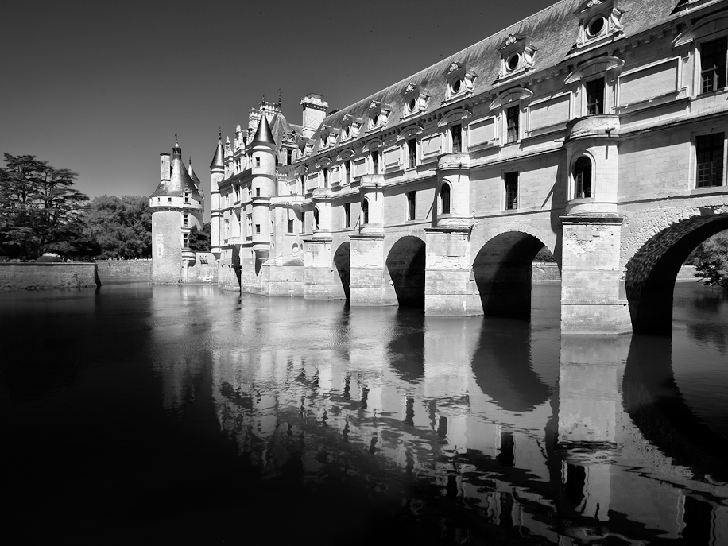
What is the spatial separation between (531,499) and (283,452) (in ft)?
13.8

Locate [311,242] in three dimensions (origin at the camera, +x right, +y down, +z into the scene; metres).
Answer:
(-4.11, -2.44, 38.87)

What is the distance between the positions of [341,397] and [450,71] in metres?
23.1

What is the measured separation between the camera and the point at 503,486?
6845 mm

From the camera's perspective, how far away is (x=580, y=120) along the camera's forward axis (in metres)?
18.7

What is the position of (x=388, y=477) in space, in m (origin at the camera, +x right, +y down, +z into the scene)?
(0.39, 3.15, 7.36)

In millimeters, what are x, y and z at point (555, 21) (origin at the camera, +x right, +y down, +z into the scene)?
(9740, -12756, 23291)

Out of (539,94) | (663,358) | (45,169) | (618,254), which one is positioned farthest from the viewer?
(45,169)

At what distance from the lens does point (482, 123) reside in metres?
25.4

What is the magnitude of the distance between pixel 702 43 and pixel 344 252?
28095 mm

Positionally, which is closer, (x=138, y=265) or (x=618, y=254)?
(x=618, y=254)

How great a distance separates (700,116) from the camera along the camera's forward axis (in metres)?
15.5

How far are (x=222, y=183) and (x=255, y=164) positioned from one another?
11445 mm

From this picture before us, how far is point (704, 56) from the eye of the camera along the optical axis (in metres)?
15.9

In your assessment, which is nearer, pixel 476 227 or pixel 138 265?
pixel 476 227

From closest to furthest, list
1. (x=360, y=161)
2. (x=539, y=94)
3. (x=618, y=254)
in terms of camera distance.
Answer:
(x=618, y=254) < (x=539, y=94) < (x=360, y=161)

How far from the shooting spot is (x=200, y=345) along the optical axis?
19607 mm

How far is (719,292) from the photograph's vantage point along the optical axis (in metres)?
42.1

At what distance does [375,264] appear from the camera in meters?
32.8

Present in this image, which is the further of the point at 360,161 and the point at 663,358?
the point at 360,161

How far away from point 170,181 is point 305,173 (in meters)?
31.8

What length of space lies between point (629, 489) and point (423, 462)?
311 centimetres

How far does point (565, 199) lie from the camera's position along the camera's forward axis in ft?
67.3
